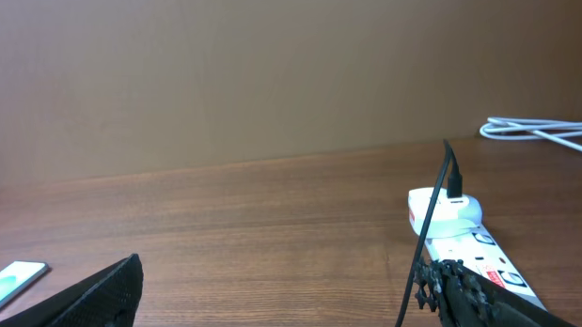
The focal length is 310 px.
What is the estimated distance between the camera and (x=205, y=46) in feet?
1.83

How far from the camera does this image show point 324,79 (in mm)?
569

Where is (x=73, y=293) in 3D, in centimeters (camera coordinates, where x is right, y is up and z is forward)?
(-4.9, -2.9, 6.8)

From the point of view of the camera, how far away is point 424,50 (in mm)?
537

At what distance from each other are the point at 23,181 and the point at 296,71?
702 mm

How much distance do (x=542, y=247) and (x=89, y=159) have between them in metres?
0.81

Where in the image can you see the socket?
(466, 240)

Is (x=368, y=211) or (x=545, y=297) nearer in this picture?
(x=545, y=297)

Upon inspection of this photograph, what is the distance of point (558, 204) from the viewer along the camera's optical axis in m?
0.38

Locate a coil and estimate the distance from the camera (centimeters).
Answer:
(546,132), 53.6 centimeters

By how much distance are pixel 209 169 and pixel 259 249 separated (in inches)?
11.81

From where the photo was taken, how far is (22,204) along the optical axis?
63.0cm

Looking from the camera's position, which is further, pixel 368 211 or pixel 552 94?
pixel 552 94

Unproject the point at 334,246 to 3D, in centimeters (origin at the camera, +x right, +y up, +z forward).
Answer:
(5.3, -10.1, 37.1)

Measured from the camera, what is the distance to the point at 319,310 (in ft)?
0.96

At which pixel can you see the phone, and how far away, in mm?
[14,274], 407 mm

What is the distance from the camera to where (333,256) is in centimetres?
35.8

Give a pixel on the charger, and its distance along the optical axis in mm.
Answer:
(432, 227), 322 mm

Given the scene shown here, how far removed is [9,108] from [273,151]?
56.8 cm

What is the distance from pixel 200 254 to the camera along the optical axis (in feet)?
1.30

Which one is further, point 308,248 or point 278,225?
point 278,225
